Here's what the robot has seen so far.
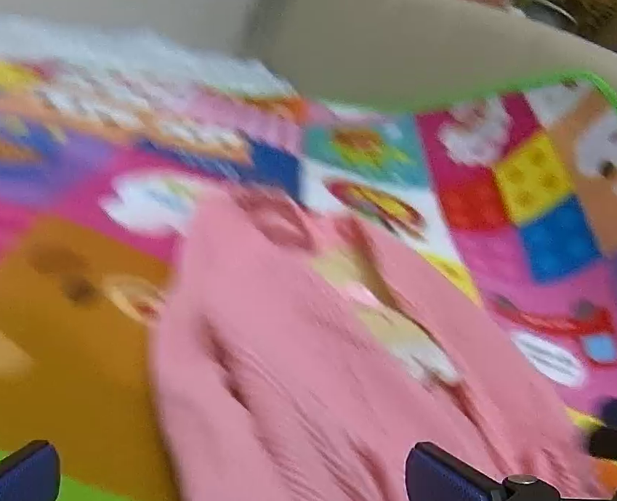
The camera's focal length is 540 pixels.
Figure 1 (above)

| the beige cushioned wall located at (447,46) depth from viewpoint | 848 mm |
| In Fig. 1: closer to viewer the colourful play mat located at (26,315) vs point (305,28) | the colourful play mat located at (26,315) |
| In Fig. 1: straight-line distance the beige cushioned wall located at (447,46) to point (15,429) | 855 mm |
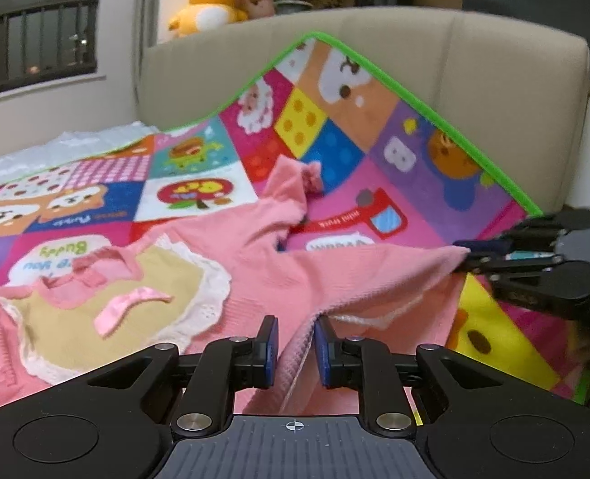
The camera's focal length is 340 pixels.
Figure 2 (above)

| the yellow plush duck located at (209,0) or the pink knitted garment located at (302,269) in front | the pink knitted garment |
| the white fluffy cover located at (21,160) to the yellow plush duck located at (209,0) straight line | 909 mm |
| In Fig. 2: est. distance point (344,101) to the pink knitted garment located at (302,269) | 292 mm |
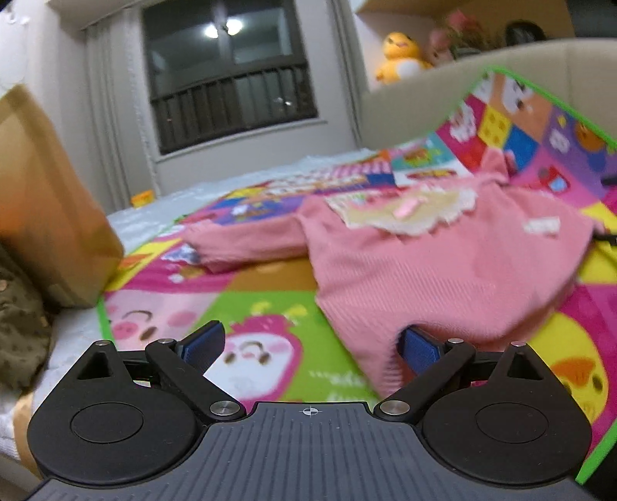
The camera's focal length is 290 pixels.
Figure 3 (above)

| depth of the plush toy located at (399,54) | 1172 mm |
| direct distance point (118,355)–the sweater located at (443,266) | 240 mm |
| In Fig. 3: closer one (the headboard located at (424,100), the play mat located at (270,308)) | the play mat |
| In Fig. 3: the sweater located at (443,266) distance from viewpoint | 232 mm |
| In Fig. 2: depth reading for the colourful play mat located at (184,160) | 680 mm |
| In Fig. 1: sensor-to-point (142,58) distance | 1003 mm |
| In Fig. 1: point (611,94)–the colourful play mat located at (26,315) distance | 648 mm |
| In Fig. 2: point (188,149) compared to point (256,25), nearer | point (256,25) |
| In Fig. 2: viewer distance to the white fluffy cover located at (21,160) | 766 mm |
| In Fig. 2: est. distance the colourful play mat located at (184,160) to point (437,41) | 537 mm |
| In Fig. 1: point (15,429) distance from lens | 194 mm |
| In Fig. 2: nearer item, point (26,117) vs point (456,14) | point (456,14) |
